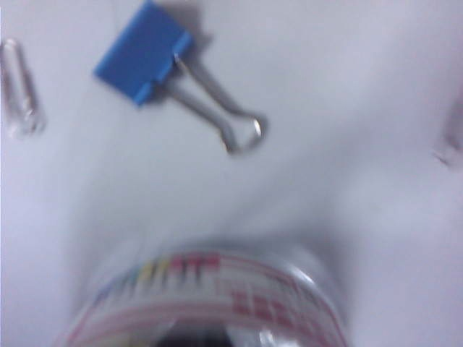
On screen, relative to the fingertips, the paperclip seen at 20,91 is higher.
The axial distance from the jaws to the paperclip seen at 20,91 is 1.3 inches.
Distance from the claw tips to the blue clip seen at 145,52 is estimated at 2.8 inches.
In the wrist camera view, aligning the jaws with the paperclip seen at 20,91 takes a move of 2.2 inches left and 2.0 inches up.
